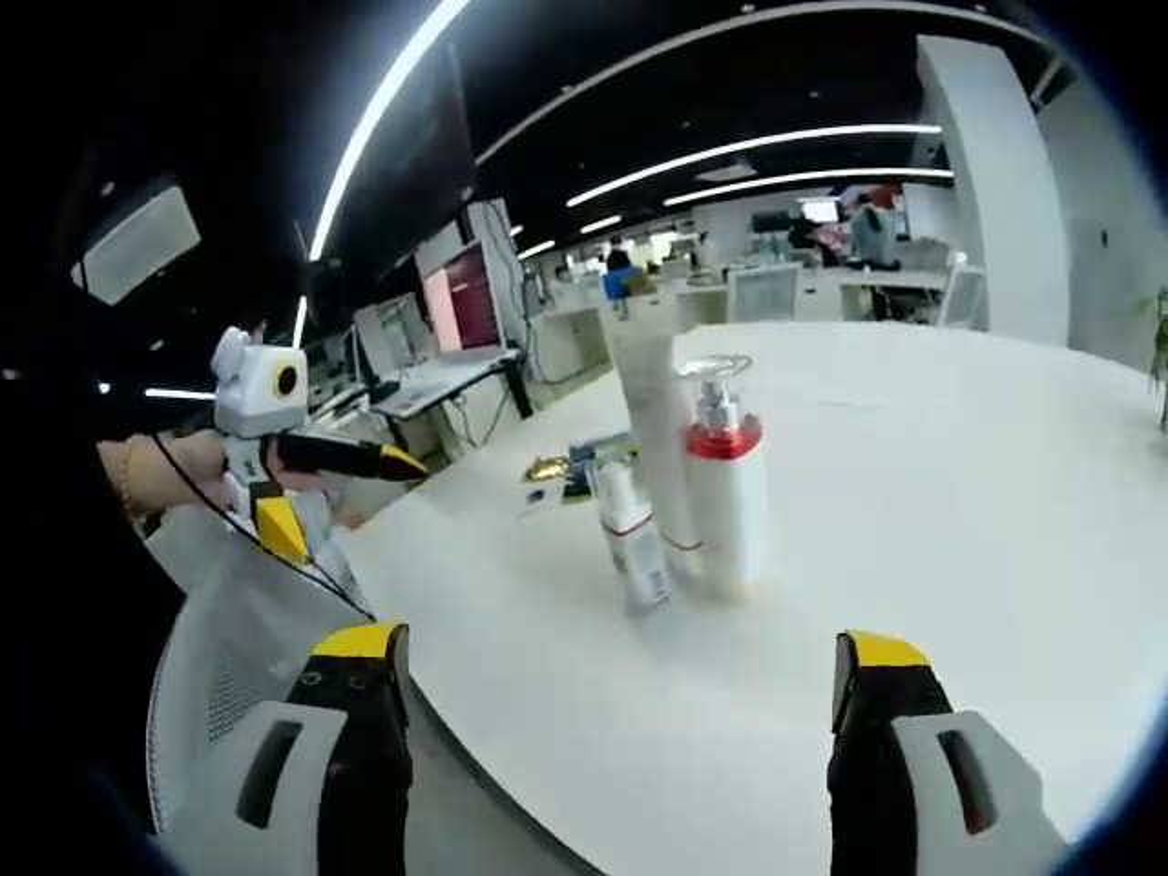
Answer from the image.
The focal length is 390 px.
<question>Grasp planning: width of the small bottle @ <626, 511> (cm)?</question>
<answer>3.2 centimetres.</answer>
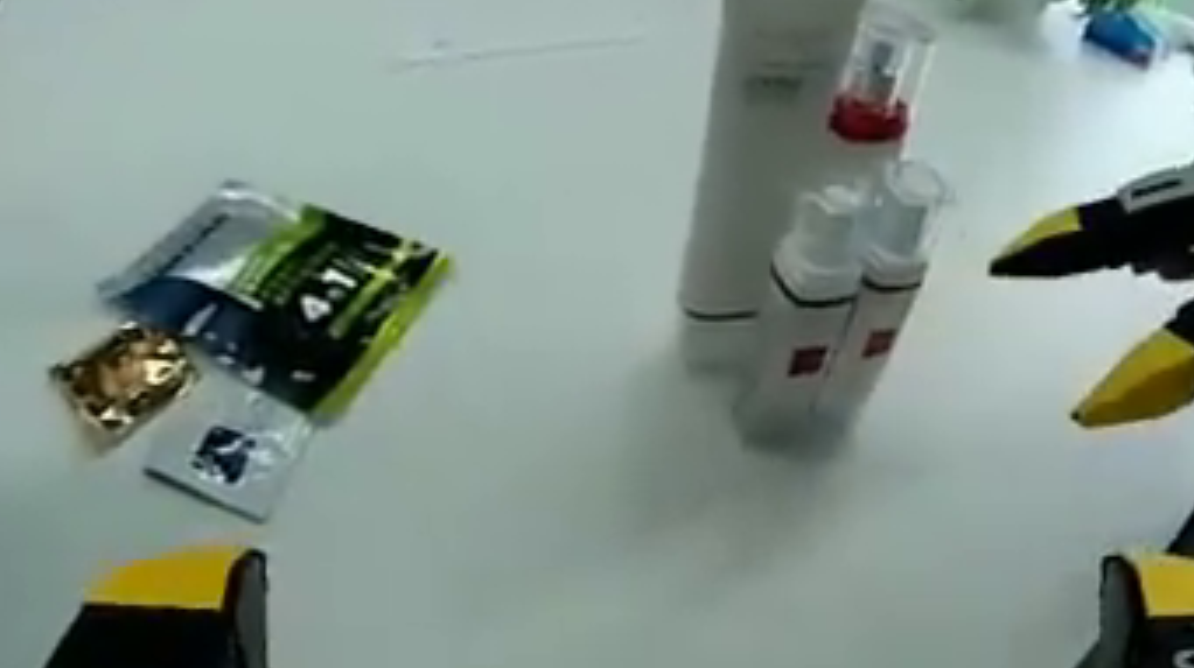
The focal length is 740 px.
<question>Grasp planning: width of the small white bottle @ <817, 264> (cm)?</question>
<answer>3.2 centimetres.</answer>
